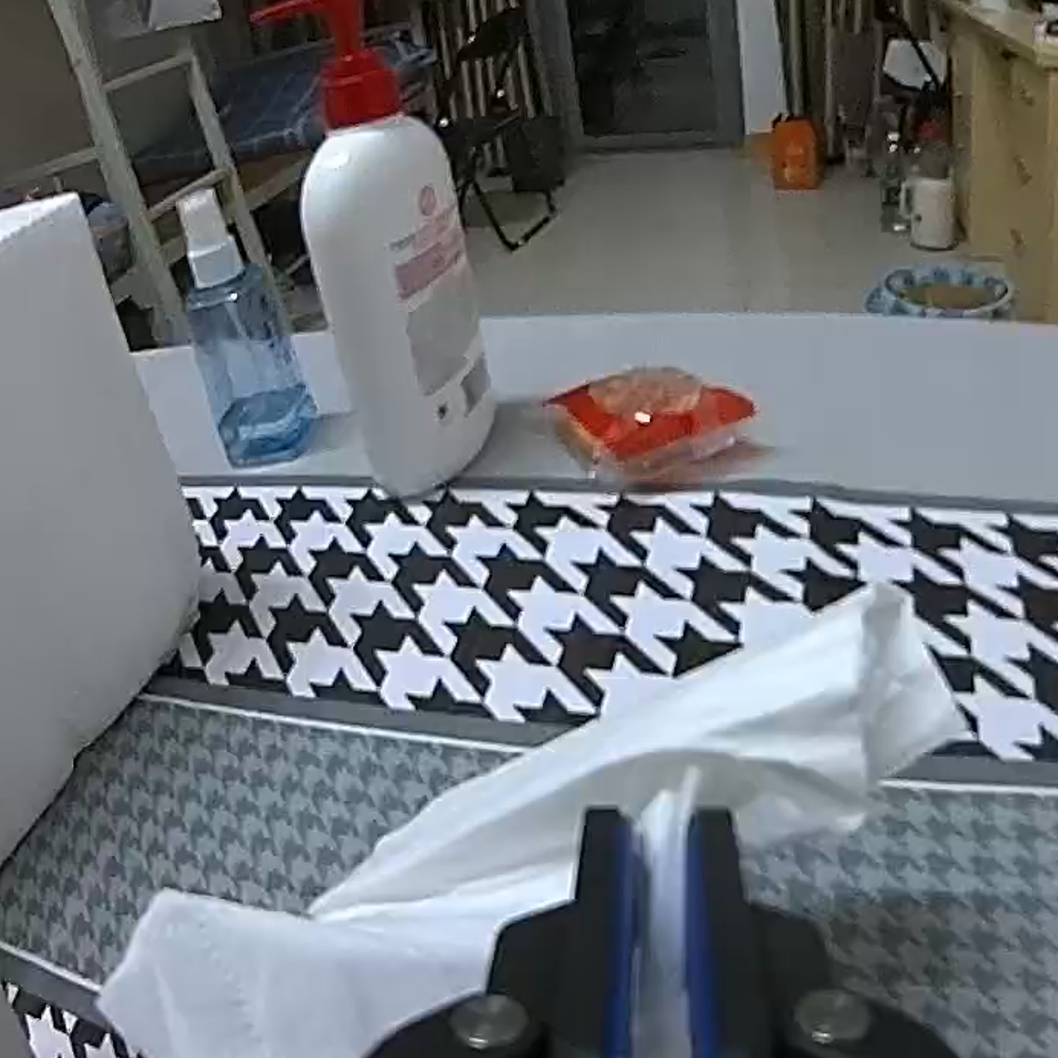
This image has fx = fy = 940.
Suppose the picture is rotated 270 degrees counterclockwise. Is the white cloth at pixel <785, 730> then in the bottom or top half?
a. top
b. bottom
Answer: b. bottom
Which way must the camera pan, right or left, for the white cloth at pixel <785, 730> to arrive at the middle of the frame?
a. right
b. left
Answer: a. right
